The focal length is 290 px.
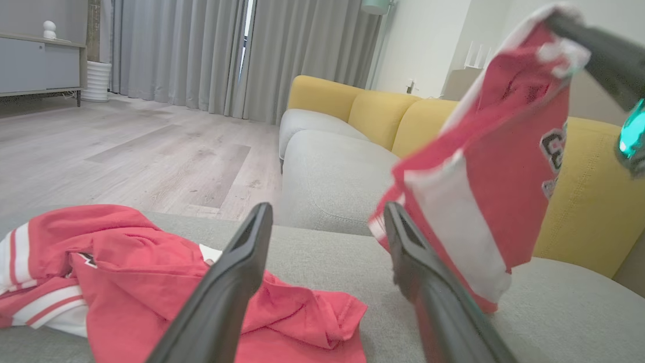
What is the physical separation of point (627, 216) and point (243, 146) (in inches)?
84.81

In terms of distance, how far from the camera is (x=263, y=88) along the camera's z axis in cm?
345.2

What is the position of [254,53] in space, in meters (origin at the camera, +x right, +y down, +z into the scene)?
(-0.777, -1.472, 3.324)

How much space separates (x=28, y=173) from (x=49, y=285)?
1.386 meters

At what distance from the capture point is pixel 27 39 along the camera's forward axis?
1668mm

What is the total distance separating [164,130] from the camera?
7.308 ft

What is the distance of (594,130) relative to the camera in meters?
0.666

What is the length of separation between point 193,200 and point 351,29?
2972 millimetres

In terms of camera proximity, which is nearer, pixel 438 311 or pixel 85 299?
pixel 438 311

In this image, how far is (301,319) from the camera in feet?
0.724

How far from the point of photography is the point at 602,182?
0.635 meters

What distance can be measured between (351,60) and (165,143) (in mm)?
2419

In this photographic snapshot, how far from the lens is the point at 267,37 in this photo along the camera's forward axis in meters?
3.288

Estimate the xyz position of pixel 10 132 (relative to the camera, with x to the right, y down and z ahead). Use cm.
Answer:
(-170.1, -26.9, 149.6)

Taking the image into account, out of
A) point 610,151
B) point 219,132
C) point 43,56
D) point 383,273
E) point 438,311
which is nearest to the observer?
point 438,311

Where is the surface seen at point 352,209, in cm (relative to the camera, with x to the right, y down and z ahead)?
(6.8, 6.5, 65.0)

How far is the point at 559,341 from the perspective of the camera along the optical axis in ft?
0.980

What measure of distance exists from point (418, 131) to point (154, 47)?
10.328 feet

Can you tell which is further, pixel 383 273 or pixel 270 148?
pixel 270 148

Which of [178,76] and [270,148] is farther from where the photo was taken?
[178,76]

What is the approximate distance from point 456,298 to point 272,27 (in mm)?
3703

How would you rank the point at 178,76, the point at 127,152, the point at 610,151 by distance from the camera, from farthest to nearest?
the point at 178,76 → the point at 127,152 → the point at 610,151

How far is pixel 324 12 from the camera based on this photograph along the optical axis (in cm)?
328.0
